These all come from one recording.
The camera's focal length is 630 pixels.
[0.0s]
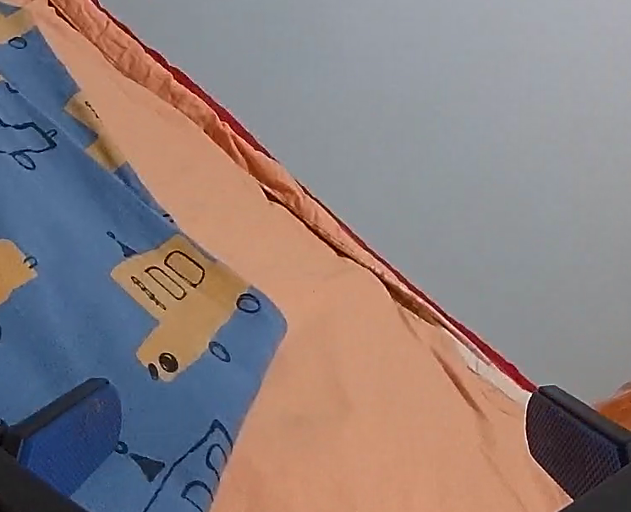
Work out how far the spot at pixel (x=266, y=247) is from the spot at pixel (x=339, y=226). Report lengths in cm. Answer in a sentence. The vector from the spot at pixel (x=266, y=247) to the spot at pixel (x=339, y=226) has a length of 16.8 cm.
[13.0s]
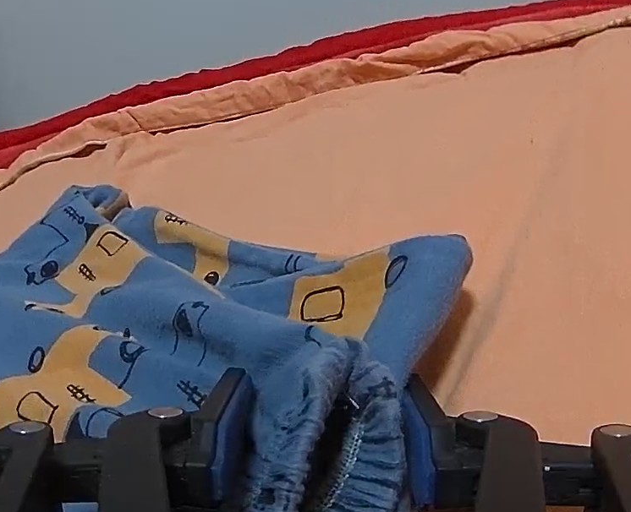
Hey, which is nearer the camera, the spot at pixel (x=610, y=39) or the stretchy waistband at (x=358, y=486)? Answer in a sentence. Out of the spot at pixel (x=610, y=39) and the stretchy waistband at (x=358, y=486), closest to the camera is the stretchy waistband at (x=358, y=486).
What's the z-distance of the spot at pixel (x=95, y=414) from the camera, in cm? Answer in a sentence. The spot at pixel (x=95, y=414) lies at roughly 16.1 cm from the camera.
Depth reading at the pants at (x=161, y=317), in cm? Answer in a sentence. From where the picture was taken, the pants at (x=161, y=317) are about 19.4 cm away.
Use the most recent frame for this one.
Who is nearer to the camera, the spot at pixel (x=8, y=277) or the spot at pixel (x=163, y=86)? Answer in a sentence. Of the spot at pixel (x=163, y=86) and the spot at pixel (x=8, y=277), the one nearer the lens is the spot at pixel (x=8, y=277).
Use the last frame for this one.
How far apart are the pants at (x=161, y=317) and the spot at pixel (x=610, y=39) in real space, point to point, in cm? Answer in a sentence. distance from the pants at (x=161, y=317) to the spot at pixel (x=610, y=39) is roughly 32.9 cm
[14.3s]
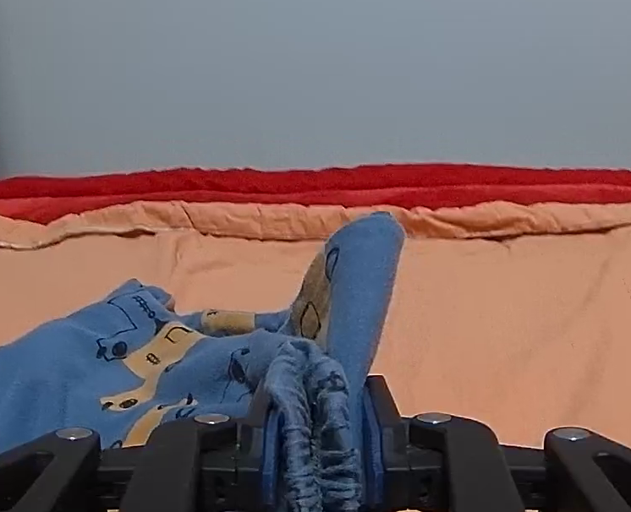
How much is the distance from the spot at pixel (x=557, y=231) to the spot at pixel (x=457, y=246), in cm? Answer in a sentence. A string stretched from the spot at pixel (x=557, y=231) to the spot at pixel (x=457, y=246) would measure 8.0 cm.
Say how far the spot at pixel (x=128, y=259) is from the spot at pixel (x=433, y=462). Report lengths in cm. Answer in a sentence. The straight-line distance between the spot at pixel (x=128, y=259) and the spot at pixel (x=433, y=462) is 39.8 cm.
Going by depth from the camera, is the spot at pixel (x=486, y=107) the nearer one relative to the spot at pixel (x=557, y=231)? no
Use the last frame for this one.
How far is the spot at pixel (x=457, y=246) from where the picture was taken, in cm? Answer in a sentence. By my estimate, the spot at pixel (x=457, y=246) is 42.3 cm from the camera.
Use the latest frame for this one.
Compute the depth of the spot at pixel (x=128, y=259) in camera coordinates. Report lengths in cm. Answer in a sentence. The distance from the camera to the spot at pixel (x=128, y=259) is 46.0 cm.
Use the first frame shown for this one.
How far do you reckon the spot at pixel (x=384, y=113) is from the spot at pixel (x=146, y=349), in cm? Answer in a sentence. The Euclidean distance from the spot at pixel (x=384, y=113) to the spot at pixel (x=146, y=349) measures 132.3 cm.
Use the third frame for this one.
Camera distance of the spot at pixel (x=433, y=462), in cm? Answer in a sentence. The picture puts the spot at pixel (x=433, y=462) at a depth of 9.7 cm.
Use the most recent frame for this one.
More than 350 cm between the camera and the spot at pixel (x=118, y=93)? no
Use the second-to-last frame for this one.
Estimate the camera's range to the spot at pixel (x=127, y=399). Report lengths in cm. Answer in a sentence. The z-distance from the camera to the spot at pixel (x=127, y=399) is 16.9 cm.
